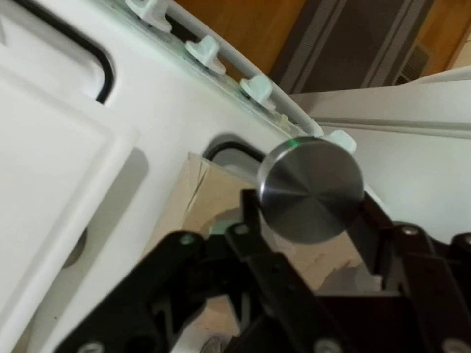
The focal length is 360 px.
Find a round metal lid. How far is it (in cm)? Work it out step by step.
Location: (308, 191)
Opposite edges: (299, 136), (321, 241)
Span in the image = √((321 − 299)² + (241 − 136)²) = 107 px
Actual span ≈ 4.6 cm
Depth = focal length × actual span / span in the image = 360 × 4.6 / 107 = 15.5 cm
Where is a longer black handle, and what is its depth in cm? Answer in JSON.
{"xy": [79, 40], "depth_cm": 29.2}
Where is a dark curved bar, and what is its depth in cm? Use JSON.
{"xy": [229, 147], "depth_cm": 34.7}
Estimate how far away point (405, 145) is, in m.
0.536
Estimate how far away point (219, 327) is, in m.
0.267
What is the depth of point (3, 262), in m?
0.266
